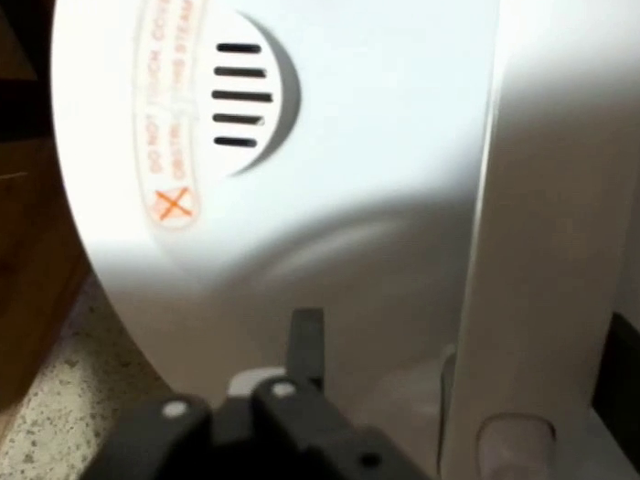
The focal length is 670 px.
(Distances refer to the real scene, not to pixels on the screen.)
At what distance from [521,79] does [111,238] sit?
0.377 ft

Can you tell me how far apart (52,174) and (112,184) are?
1247 millimetres

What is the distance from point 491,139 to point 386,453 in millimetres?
66

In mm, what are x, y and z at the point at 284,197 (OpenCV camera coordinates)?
(-9, -11, 176)

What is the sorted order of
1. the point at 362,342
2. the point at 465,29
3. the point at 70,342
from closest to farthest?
the point at 465,29
the point at 362,342
the point at 70,342

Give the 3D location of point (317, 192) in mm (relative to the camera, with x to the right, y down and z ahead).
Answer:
(-1, -12, 175)

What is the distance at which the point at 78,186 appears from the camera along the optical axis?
18.3 centimetres

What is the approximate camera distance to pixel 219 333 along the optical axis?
188mm

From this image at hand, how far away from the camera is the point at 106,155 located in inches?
7.05

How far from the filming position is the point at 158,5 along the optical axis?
0.169 m

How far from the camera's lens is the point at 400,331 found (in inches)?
7.06

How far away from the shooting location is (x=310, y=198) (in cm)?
17.5

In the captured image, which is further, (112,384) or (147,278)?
(112,384)

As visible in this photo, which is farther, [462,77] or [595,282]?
[462,77]

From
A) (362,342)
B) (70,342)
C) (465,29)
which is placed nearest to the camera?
(465,29)

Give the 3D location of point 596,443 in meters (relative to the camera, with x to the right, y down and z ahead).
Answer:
(0.062, 0.046, 0.148)

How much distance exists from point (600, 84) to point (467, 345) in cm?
5.8

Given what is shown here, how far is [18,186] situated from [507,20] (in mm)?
1377

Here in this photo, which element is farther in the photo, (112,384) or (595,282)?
(112,384)

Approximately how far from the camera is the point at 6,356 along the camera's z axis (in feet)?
4.655

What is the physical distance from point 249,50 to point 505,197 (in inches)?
2.95

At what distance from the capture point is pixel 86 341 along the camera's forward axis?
1.523 feet

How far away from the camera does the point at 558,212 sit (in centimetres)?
13.2
